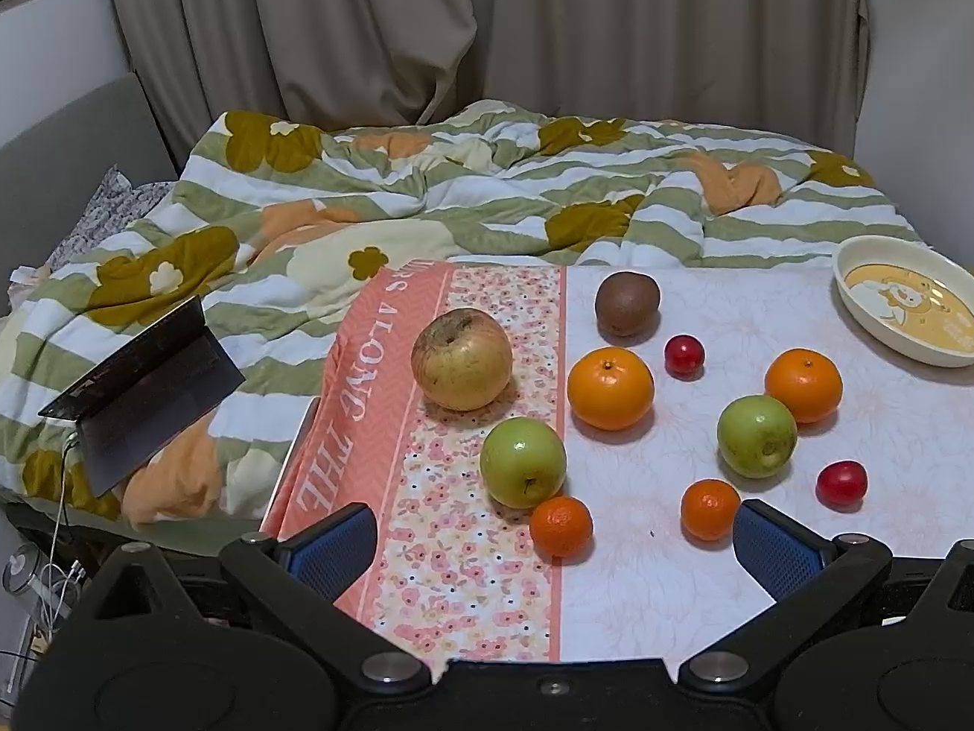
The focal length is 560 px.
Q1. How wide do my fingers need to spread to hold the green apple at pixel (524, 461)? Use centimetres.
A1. ~5cm

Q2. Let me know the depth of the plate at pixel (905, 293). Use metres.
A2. ~0.50m

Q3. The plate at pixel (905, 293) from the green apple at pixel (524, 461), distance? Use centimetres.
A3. ~45cm

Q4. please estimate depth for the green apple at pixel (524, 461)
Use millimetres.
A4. ~317mm

